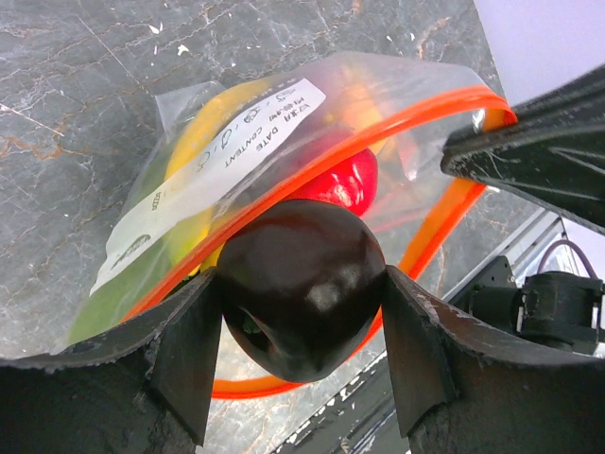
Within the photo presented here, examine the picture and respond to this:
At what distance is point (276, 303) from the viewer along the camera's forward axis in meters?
0.111

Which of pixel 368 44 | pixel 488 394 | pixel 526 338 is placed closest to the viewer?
pixel 488 394

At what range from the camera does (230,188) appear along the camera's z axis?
156 millimetres

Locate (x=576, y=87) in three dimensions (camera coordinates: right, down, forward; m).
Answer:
(0.090, -0.047, 0.123)

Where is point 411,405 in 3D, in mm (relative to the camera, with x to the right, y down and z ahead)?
(30, 51, 105)

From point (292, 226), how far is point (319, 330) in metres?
0.034

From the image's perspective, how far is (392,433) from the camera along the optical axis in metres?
0.396

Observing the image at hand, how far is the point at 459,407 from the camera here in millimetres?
72

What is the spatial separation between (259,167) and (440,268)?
37.6cm

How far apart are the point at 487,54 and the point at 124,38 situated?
0.538 meters

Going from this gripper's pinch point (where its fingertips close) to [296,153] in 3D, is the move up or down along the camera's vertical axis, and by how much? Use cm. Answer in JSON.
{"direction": "up", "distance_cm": 4.7}

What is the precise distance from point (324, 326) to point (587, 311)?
372 mm

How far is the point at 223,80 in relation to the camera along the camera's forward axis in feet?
1.088

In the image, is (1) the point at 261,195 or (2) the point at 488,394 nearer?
(2) the point at 488,394

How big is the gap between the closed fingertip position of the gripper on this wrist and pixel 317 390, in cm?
24.8

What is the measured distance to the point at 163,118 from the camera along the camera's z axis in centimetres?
29.9

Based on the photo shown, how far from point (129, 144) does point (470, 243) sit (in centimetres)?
43.7

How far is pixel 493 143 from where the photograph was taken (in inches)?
5.28

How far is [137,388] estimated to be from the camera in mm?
70

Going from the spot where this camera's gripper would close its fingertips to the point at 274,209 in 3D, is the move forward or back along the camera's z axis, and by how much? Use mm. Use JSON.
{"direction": "back", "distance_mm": 19}

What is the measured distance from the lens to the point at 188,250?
0.479 ft

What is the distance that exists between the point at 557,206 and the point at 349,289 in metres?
0.094

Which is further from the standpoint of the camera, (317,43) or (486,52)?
(486,52)

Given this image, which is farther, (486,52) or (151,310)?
(486,52)

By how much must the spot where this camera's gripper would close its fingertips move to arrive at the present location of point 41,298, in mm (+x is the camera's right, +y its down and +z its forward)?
(-177, 29, 95)

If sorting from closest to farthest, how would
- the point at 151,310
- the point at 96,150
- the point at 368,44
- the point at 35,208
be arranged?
the point at 151,310 → the point at 35,208 → the point at 96,150 → the point at 368,44

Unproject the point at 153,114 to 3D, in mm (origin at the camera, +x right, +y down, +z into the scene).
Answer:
(-125, -90, 296)
